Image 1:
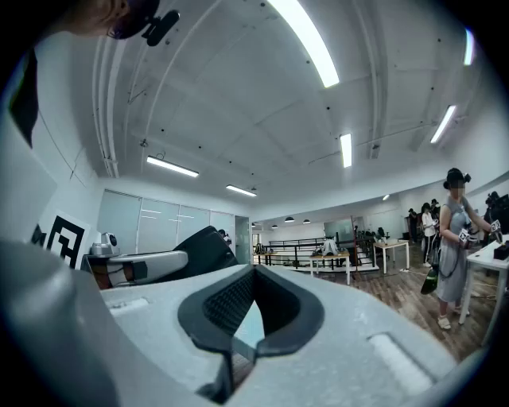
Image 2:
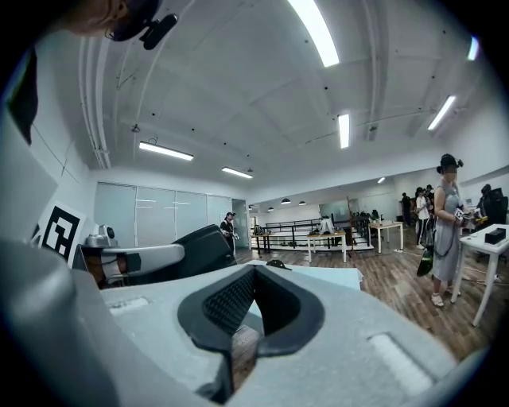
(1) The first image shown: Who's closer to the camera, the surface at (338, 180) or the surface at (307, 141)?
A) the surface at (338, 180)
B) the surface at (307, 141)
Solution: B)
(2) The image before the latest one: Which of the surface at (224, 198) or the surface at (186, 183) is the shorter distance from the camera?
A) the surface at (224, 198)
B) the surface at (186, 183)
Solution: B)
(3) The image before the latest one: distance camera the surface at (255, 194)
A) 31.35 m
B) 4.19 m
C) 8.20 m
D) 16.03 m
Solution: B)
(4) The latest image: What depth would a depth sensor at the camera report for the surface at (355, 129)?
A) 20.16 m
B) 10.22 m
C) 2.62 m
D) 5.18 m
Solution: C)
